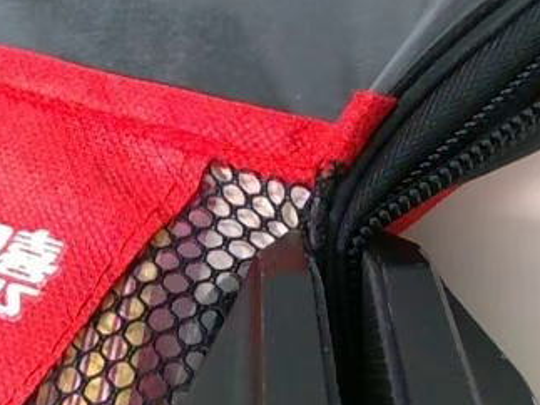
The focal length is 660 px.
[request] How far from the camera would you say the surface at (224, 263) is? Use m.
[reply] 0.100 m
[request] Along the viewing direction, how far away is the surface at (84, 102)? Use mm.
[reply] 116 mm
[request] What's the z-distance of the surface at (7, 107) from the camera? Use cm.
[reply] 12.1 cm
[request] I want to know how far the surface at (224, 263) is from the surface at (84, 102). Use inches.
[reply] 1.6 in
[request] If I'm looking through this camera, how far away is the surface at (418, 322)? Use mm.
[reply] 69 mm
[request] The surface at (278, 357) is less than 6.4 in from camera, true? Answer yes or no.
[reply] yes
